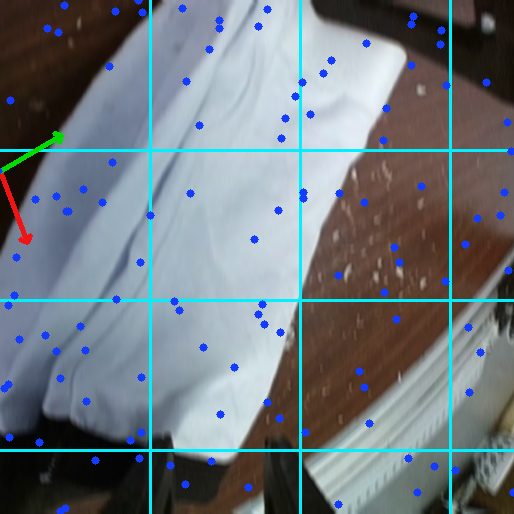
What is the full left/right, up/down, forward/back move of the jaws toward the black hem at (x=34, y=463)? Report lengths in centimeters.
5.7 centimetres left, 0.6 centimetres down, 0.7 centimetres back

